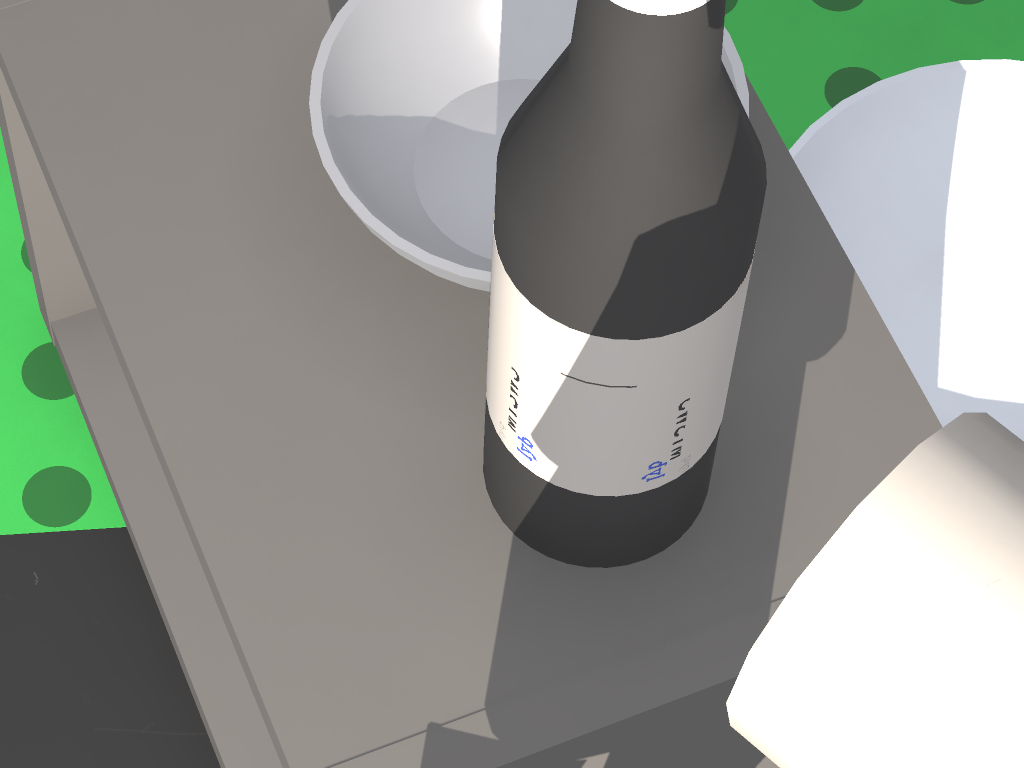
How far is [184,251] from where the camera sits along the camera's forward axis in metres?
0.78

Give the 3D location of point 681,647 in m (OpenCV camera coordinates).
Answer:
(0.043, 0.067, 0.726)

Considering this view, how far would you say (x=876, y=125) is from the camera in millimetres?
1000

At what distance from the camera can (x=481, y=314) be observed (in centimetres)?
77.4

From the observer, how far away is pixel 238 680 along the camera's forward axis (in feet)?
2.96

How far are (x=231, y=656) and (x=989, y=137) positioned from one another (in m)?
0.33

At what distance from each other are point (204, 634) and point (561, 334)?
30.4 cm

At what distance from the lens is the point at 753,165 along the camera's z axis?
621 millimetres

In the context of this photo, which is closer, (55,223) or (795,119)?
(55,223)

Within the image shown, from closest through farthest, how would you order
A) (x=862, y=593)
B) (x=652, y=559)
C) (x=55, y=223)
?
(x=862, y=593), (x=652, y=559), (x=55, y=223)

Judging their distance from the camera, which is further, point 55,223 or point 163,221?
point 55,223

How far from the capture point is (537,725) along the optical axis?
0.71 metres

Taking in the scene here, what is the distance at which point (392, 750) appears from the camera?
2.327 ft

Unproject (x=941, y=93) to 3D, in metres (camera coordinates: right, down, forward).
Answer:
(0.151, -0.102, 1.004)

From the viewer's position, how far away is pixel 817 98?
3.418 ft

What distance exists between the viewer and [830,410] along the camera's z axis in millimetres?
762

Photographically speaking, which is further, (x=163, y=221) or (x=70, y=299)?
(x=70, y=299)

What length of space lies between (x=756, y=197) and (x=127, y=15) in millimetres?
263

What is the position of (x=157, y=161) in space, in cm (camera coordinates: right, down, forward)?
(-9.9, -6.2, 79.5)

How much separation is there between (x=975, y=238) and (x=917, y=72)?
6.2cm

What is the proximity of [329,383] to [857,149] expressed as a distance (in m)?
0.30

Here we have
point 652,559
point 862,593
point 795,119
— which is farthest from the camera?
point 795,119

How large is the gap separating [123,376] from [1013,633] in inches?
24.24
